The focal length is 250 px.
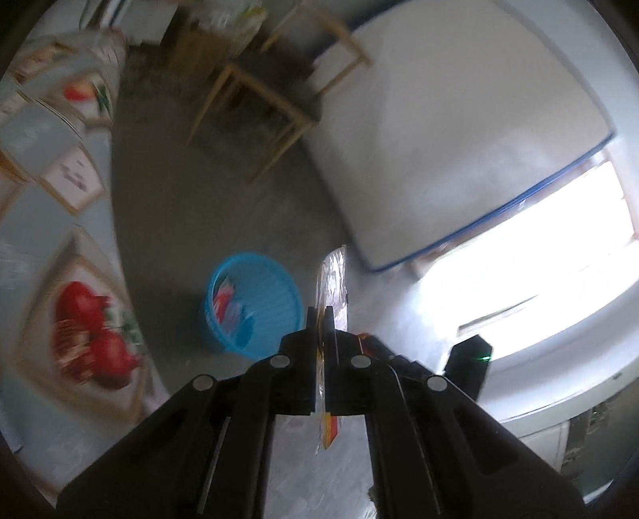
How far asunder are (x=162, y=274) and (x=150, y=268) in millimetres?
40

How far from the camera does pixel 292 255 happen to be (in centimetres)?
98.9

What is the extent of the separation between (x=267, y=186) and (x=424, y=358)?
1.429 m

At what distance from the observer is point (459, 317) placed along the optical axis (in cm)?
215.0

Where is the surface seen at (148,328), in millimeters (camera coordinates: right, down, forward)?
(-439, 190, 489)

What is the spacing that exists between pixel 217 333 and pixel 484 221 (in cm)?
119.7

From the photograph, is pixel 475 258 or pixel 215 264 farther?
pixel 475 258

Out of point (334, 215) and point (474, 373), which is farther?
point (334, 215)

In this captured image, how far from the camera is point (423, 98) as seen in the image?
3.332 ft

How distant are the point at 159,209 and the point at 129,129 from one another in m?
0.394

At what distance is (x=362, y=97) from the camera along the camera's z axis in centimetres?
118.7

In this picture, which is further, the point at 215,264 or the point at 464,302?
the point at 464,302

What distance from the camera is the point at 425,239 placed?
1.172 meters

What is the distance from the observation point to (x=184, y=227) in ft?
2.260

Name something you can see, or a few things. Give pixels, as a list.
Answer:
- thin foil wrapper (332, 280)
- bright window (539, 256)

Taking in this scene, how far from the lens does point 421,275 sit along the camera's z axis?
6.444 feet

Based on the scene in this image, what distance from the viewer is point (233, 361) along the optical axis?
2.037 feet

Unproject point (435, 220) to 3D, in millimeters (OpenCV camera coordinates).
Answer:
(574, -170, 1124)
